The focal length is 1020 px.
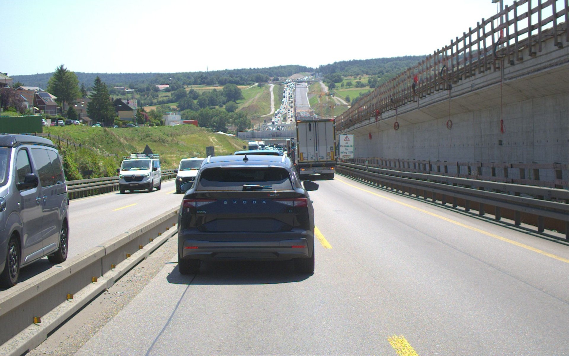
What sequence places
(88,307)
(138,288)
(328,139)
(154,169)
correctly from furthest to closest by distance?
(328,139)
(154,169)
(138,288)
(88,307)

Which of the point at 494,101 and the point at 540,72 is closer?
the point at 540,72

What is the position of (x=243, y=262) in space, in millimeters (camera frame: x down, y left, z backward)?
(1086, 484, -12596)

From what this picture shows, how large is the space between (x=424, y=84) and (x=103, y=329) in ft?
150

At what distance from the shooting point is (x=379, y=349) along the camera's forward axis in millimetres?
8212

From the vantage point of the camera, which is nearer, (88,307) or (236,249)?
(88,307)

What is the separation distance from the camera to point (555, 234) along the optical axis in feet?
65.8

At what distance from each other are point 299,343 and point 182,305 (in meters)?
2.56

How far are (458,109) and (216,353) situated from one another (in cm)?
4135

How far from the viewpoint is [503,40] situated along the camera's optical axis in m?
34.4

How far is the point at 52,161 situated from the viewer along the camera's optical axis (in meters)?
15.0

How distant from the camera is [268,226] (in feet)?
41.2

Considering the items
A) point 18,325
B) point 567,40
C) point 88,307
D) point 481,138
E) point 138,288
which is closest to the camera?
point 18,325

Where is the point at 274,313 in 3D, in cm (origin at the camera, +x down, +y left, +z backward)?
(140, 9, -1035)

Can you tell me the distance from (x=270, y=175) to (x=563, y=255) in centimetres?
582

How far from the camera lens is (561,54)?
28.1m

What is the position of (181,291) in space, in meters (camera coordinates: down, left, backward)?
(1.37, 1.20, -12.02)

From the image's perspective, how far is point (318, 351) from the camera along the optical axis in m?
8.12

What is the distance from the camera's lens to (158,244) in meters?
17.4

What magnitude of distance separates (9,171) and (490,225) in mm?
12353

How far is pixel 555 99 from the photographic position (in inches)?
1281

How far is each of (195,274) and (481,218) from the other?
13.7 meters

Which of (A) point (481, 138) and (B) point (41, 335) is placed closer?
(B) point (41, 335)
